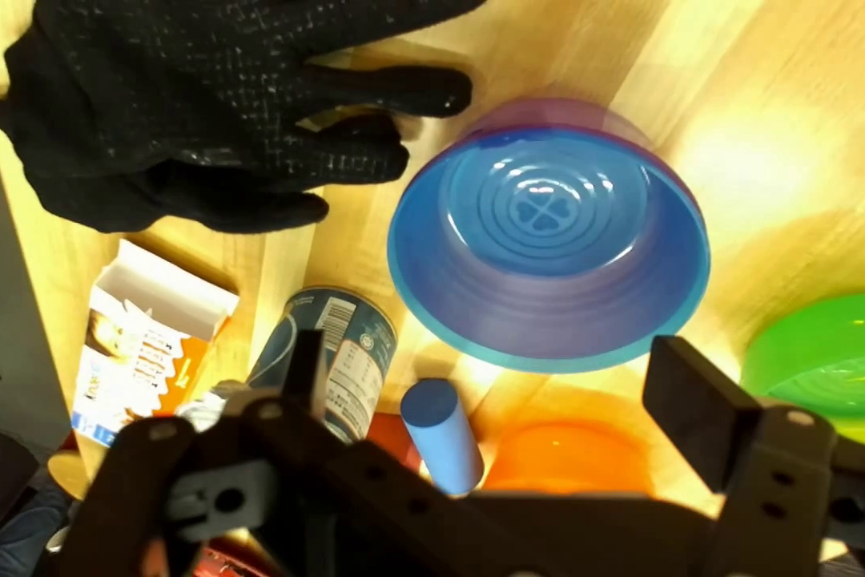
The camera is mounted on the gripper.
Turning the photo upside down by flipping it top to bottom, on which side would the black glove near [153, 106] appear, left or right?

Left

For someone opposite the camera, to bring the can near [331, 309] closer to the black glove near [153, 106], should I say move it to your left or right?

Right

